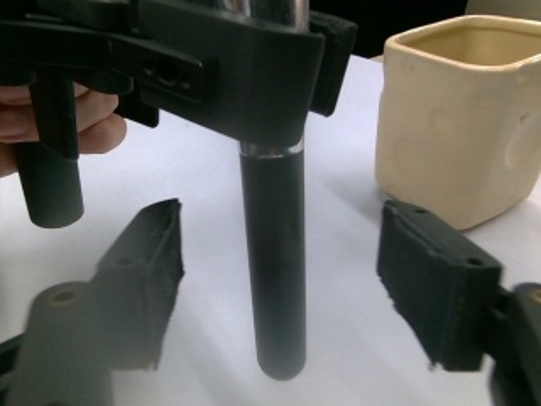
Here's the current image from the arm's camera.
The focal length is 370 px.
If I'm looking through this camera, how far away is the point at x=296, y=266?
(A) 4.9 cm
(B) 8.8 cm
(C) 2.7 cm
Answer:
(B) 8.8 cm
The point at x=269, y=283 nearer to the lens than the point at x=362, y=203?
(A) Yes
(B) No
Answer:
(A) Yes
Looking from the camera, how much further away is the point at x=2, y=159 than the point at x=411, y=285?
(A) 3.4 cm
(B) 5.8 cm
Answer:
(B) 5.8 cm
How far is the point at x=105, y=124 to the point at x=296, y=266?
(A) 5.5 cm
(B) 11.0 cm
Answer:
(B) 11.0 cm
